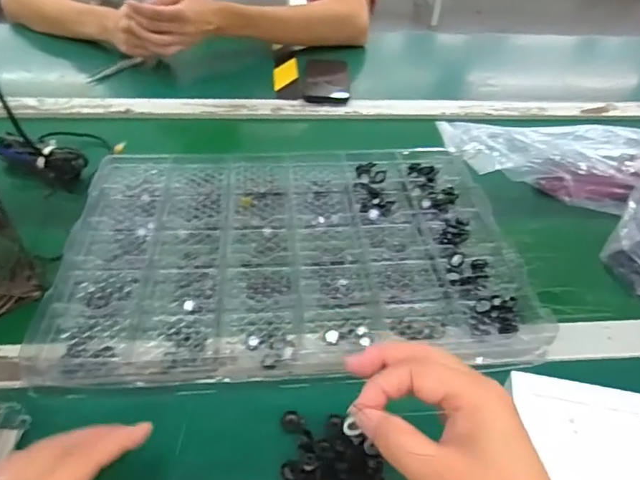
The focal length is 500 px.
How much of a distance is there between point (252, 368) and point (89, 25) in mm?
751

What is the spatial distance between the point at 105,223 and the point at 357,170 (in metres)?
0.29

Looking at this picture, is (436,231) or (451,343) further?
(436,231)

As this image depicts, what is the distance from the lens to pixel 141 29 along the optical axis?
2.626 ft

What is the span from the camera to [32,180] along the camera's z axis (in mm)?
679

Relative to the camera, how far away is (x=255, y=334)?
439 millimetres

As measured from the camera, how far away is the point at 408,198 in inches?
22.86

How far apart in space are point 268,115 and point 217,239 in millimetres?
303

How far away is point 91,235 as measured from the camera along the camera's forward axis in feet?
1.69

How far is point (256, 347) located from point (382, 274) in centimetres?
14.8

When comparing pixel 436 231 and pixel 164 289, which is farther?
pixel 436 231

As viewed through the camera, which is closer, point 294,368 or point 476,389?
point 476,389

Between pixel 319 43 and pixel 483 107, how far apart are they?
1.069 feet

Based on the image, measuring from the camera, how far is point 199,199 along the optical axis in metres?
0.58

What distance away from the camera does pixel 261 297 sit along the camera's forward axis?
47.2 centimetres

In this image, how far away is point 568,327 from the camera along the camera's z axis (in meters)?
0.49

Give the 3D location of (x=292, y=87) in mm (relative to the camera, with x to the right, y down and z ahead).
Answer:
(-46, -251, 822)

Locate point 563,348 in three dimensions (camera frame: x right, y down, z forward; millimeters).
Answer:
(228, 102, 461)

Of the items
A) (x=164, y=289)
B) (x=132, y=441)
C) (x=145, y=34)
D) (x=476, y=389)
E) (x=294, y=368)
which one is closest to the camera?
(x=476, y=389)

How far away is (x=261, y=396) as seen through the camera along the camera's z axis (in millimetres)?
421

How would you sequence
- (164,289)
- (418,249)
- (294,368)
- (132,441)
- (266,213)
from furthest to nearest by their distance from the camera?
(266,213), (418,249), (164,289), (294,368), (132,441)

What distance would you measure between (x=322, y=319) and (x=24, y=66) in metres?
1.01

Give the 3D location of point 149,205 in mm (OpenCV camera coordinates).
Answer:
(-195, -40, 572)
